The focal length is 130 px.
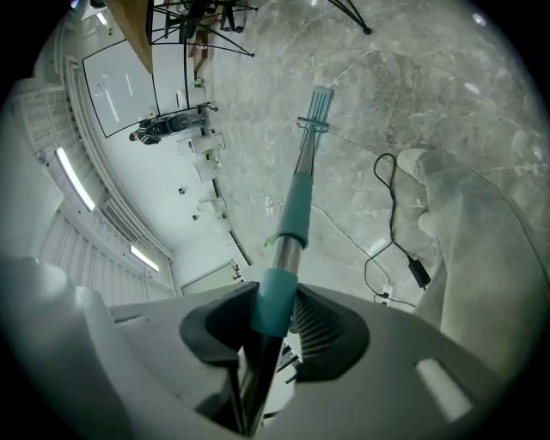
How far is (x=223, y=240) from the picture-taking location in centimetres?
477.4

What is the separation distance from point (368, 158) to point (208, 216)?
4841 millimetres

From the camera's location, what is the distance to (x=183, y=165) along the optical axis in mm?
2862

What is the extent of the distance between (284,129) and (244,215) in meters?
1.851

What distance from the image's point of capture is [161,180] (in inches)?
105.79

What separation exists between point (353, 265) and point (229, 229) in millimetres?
4425

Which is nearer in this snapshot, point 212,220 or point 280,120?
point 280,120

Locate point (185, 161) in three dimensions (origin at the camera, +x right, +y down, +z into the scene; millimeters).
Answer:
(-2379, -1509, 2822)

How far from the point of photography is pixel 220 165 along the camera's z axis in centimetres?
249.5

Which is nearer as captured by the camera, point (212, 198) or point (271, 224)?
point (271, 224)

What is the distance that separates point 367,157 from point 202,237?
5.450m

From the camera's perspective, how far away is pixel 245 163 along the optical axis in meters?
1.473

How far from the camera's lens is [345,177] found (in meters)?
0.581

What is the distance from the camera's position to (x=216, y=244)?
4.631 m

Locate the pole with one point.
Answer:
(290,225)

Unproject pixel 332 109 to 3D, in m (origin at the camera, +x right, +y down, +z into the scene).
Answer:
(0.259, -0.507, 0.468)

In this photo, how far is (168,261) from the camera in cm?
385.6

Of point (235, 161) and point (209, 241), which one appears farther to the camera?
point (209, 241)
